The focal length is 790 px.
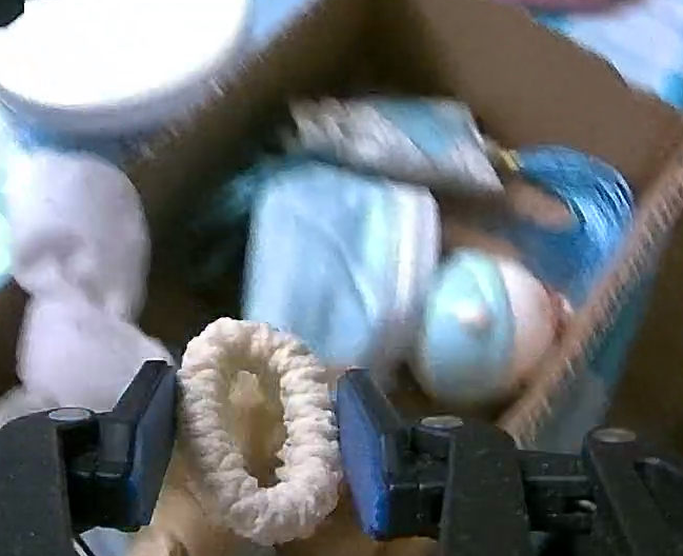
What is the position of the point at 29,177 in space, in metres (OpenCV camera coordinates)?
(-0.082, -0.026, 0.194)

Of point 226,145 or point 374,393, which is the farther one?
point 226,145

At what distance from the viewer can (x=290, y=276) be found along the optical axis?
0.22 metres

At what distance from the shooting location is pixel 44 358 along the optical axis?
0.578 feet

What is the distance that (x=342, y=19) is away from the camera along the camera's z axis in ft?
0.86

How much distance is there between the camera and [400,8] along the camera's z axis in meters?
0.27

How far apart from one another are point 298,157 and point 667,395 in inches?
28.21

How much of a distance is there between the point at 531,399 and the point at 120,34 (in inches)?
6.49

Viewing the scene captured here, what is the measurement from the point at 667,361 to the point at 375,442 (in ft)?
2.70

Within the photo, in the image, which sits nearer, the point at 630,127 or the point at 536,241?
the point at 630,127

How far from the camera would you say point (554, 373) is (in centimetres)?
19.4

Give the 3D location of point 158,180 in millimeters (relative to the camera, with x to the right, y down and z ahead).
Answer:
(-54, -28, 226)

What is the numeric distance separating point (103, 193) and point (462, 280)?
0.10m

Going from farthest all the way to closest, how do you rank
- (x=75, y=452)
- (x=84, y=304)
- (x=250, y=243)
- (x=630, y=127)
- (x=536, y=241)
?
1. (x=536, y=241)
2. (x=630, y=127)
3. (x=250, y=243)
4. (x=84, y=304)
5. (x=75, y=452)

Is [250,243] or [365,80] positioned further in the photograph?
[365,80]

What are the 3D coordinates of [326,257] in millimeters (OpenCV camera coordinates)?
(-4, -6, 222)

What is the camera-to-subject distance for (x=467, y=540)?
3.12 inches

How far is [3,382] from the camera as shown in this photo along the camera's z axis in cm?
21.1

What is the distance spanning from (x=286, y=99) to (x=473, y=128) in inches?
2.71

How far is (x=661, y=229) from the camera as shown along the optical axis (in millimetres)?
214

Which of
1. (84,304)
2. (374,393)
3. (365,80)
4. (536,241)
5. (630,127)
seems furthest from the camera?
(365,80)

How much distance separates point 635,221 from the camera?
0.25 meters

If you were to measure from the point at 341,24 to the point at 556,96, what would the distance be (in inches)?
3.12
